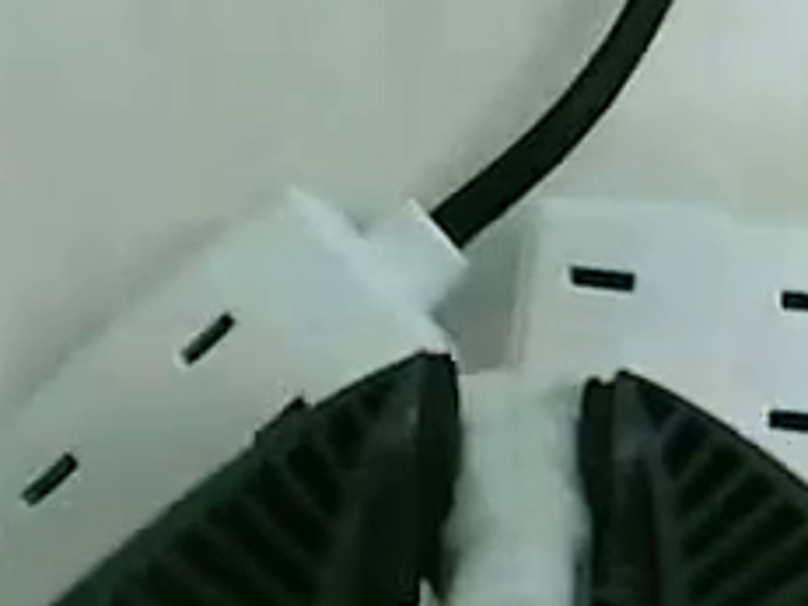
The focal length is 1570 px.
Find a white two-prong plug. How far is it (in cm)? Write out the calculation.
Position in the image: (515, 562)
Edges: (442, 558), (589, 558)
Apparent size = 589 − 442 = 147 px
Actual size ≈ 1.1 cm
Distance = focal length × actual size / apparent size = 1570 × 1.1 / 147 = 11.7 cm
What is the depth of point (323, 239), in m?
0.170
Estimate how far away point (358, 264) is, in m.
0.171
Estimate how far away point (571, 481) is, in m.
0.128
